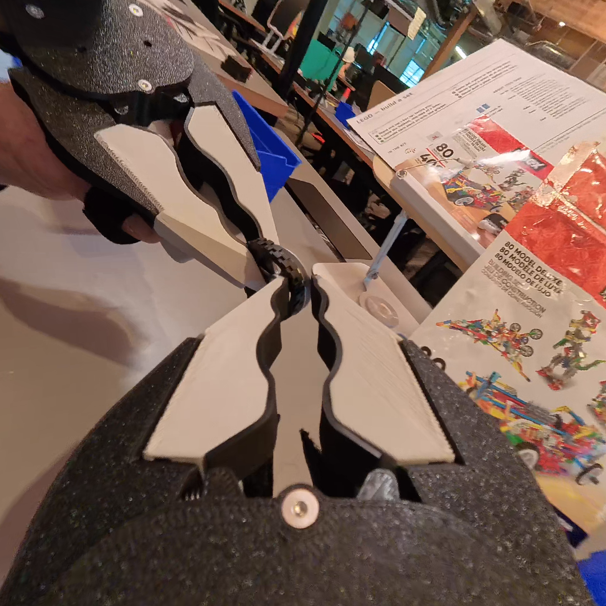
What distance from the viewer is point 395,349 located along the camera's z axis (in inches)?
3.58

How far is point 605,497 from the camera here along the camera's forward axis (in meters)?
0.278

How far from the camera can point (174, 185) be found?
0.142m

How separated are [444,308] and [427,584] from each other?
277mm

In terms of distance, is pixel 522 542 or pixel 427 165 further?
pixel 427 165

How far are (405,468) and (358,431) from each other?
11 mm

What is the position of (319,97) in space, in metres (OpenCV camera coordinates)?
(0.120, -1.422, 2.181)

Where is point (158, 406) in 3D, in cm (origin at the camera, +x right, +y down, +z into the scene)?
(-3.4, 2.5, 7.2)

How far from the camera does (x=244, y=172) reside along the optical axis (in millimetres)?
165

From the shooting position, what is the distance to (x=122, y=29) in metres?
0.146

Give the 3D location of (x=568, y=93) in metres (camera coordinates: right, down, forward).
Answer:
(0.357, -0.279, 0.422)

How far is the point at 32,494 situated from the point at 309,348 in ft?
0.844

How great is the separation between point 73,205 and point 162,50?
24.6cm

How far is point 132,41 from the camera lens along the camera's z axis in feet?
0.481

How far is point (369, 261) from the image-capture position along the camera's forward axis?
613 mm

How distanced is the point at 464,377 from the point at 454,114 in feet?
1.222

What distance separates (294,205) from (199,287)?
1.091 ft

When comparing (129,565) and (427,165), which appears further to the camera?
(427,165)

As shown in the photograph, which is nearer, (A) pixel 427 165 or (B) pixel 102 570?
(B) pixel 102 570

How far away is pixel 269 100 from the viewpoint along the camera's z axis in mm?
818

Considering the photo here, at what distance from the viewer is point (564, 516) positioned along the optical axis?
0.279 metres
